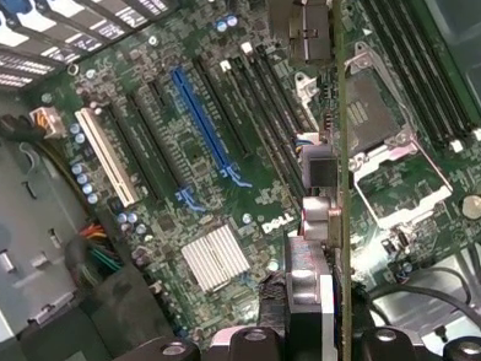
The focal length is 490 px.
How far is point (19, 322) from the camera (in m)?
0.267
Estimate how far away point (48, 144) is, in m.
0.384
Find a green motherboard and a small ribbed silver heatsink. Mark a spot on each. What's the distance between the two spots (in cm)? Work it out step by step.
Green motherboard: pixel (162, 160), depth ≈ 39.8 cm
Small ribbed silver heatsink: pixel (216, 256), depth ≈ 39.9 cm
Offset in the image plane ≈ 9.1 cm
Depth offset = 39.9 - 39.8 = 0.1 cm
Straight-line distance = sqrt(offset in the image plane^2 + depth offset^2) = sqrt(9.1^2 + 0.1^2) = 9.1 cm
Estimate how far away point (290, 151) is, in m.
0.396
